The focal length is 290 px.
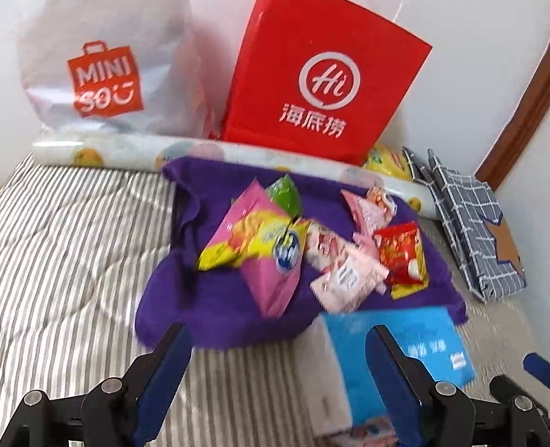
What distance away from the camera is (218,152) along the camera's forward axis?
34.2 centimetres

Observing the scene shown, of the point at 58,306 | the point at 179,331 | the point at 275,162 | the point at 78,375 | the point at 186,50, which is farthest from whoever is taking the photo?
the point at 275,162

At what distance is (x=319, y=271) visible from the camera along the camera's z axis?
0.307 meters

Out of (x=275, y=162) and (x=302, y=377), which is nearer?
(x=302, y=377)

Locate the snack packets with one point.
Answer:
(273, 247)

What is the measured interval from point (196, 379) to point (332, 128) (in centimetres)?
36.3

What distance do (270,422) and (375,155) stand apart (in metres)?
0.449

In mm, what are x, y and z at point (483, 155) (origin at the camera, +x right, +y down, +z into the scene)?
(564, -202, 637)

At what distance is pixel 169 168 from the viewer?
29.8 cm

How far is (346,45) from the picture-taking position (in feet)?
1.042

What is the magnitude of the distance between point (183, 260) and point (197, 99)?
9.08 inches

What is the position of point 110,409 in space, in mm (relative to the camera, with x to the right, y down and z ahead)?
(-44, 47, 56)

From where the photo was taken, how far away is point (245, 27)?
0.384 meters

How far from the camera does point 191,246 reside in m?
0.263

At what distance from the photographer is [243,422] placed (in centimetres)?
17.6

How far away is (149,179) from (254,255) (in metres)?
0.196

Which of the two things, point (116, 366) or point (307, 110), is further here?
point (307, 110)

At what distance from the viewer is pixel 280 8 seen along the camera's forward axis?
0.278 m
